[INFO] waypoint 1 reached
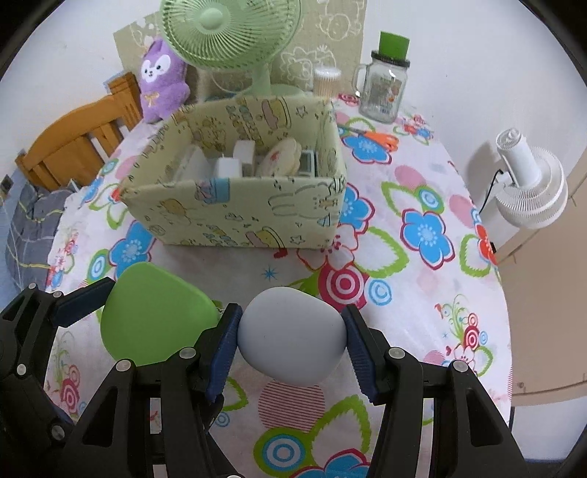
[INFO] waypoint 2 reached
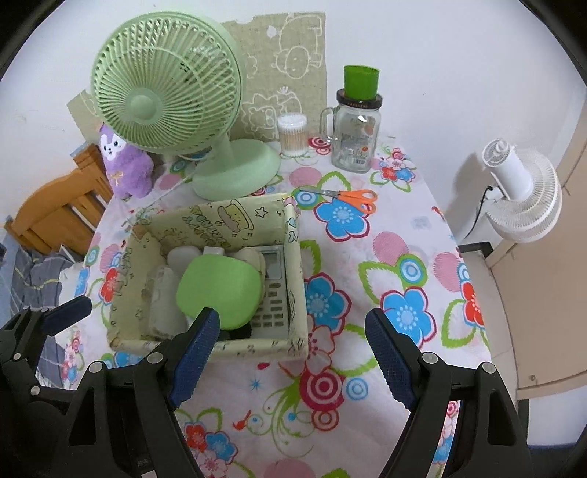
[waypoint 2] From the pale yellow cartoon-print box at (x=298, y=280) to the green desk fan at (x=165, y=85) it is 23 centimeters.
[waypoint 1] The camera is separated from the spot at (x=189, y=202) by 16 centimeters.
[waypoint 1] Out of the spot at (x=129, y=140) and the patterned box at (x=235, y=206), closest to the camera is the patterned box at (x=235, y=206).
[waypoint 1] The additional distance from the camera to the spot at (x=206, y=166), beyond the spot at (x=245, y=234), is 5 centimeters.
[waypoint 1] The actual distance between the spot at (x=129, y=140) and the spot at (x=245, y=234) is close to 44 centimeters.
